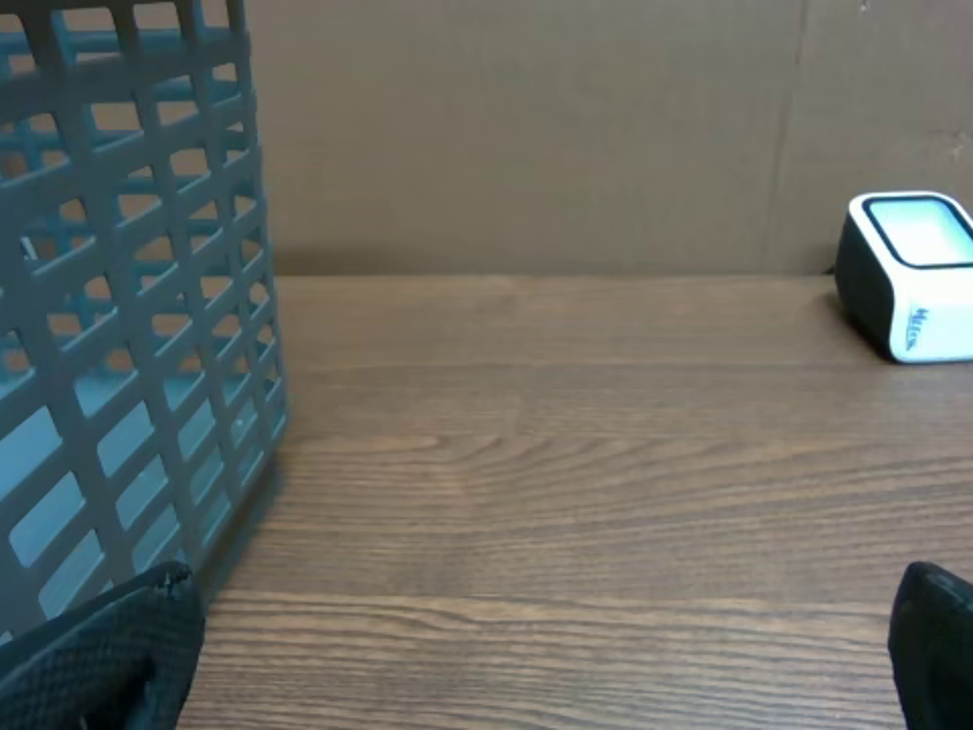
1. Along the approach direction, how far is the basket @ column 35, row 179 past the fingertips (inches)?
3.8 inches
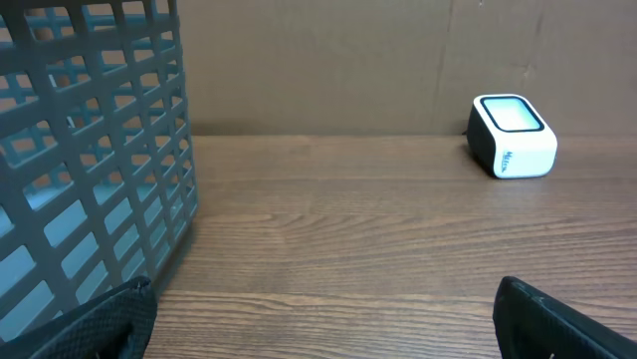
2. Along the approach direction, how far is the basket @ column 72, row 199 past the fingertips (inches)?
3.0 inches
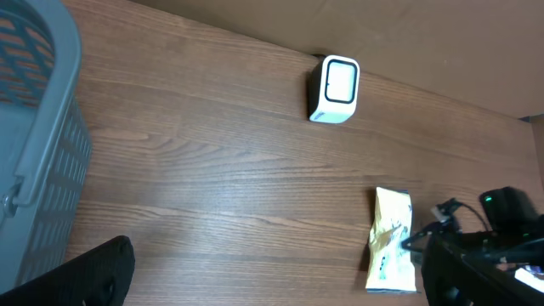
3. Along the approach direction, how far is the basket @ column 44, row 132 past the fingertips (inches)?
4.3 inches
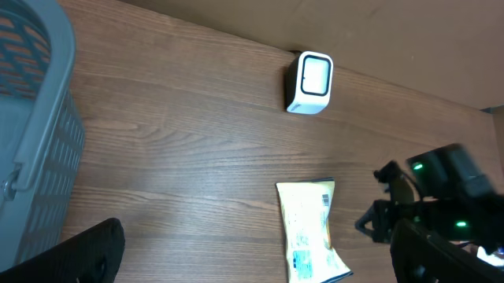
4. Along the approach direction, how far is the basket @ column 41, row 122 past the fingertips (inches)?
4.3 inches
